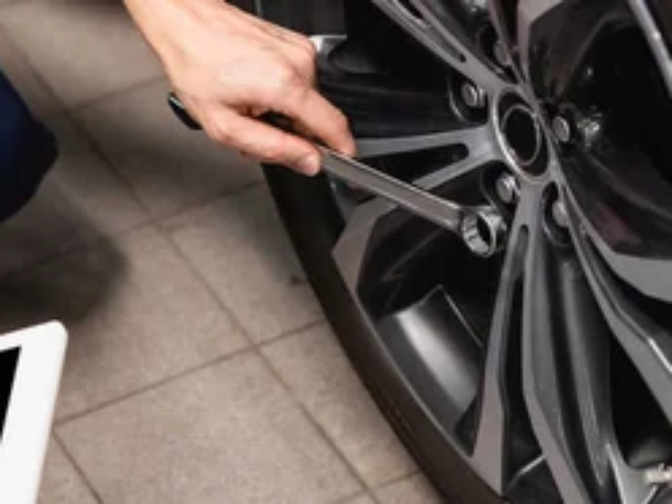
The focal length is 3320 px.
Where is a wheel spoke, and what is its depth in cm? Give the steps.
Pixel: (497, 356)
Opposite edges: (486, 480), (524, 204)
Apparent size = sqrt((524 - 486)^2 + (480 - 204)^2) = 279 px
True size: about 18.0 cm
Depth = focal length * true size / apparent size = 3320 * 18.0 / 279 = 214.2 cm
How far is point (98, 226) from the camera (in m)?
2.516
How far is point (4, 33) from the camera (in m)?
2.699
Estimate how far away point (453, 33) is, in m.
2.035
